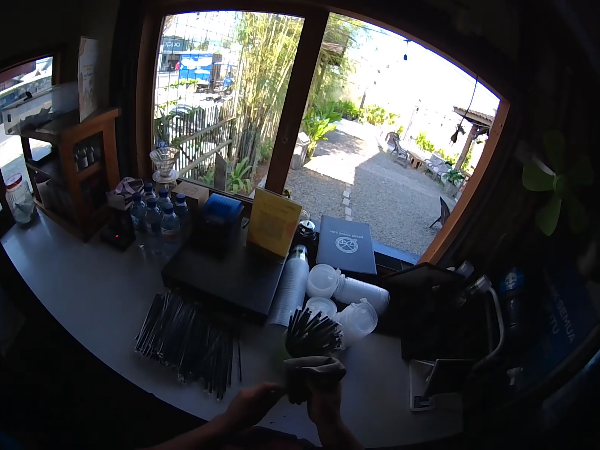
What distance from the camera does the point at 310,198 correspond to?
3558 mm

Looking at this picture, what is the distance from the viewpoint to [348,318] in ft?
1.969

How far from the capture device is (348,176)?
193.36 inches

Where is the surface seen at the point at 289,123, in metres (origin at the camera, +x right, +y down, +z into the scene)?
(-0.031, -0.351, 0.749)

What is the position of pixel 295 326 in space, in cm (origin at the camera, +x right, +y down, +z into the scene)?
(-0.7, 23.9, 51.0)

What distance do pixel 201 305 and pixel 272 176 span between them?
532 mm

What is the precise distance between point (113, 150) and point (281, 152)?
0.677m

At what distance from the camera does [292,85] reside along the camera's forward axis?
665 mm

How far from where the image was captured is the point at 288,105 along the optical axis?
0.710 meters

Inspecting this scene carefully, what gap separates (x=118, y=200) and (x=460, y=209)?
1313 millimetres

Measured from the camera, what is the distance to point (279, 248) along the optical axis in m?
0.761

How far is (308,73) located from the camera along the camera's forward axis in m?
0.635

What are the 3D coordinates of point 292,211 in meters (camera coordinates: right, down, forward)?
(-0.022, -0.040, 0.673)

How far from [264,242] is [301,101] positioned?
49.5cm

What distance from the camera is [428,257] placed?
3.032ft

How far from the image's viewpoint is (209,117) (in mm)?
2817

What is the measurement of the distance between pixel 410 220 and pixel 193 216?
4.155 meters
